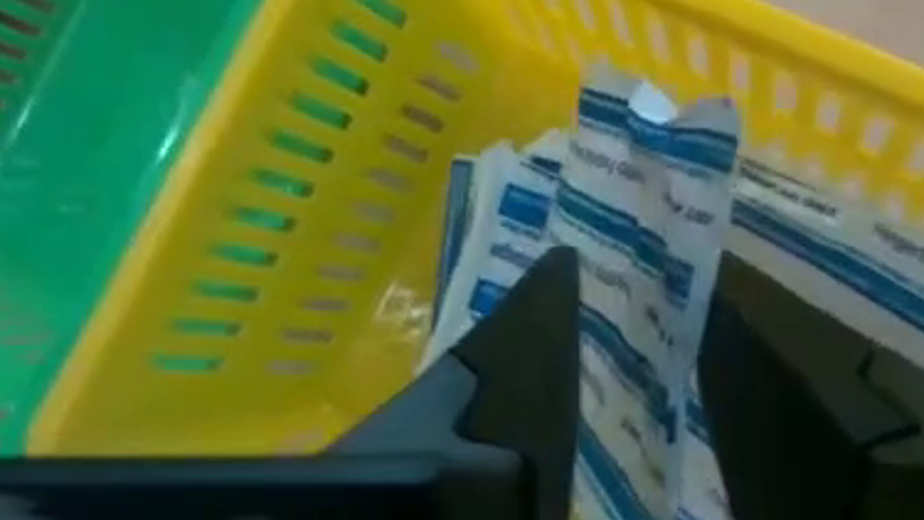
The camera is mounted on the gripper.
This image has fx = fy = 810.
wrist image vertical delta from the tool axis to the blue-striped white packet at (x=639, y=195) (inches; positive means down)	-0.3
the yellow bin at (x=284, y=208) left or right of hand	left
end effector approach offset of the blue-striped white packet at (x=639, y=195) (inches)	0.6
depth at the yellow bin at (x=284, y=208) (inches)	5.6
